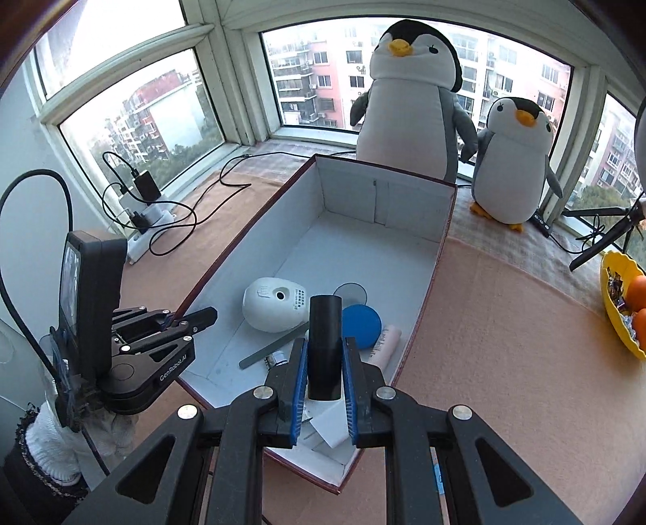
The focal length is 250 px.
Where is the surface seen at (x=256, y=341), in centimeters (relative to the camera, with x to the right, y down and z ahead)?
(-8.0, 7.1, 27.9)

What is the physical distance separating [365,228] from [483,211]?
21.2cm

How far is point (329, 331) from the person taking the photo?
113mm

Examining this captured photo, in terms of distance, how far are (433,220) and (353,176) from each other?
120 mm

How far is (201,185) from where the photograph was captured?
49.9 cm

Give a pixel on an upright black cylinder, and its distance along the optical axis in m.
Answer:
(325,343), 0.112 m

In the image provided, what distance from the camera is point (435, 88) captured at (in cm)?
23.9

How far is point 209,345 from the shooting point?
0.817ft

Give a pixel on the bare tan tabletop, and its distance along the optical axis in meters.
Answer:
(505, 343), 0.235 meters

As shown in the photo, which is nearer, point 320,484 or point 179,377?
point 320,484

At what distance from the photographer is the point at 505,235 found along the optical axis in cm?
32.3

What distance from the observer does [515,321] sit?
247mm

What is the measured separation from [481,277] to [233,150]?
63.3 centimetres

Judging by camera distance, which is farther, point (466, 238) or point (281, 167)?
point (281, 167)

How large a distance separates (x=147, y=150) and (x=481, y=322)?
704 millimetres

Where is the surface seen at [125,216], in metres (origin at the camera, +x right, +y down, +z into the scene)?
(-0.393, -0.127, 0.366)

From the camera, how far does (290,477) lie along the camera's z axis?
0.192 meters

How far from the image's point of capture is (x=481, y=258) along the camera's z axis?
0.304 metres

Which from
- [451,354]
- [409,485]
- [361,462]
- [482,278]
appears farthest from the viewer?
[482,278]
